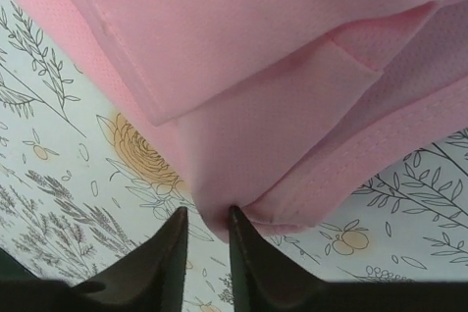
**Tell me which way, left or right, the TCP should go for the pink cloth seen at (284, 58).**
right

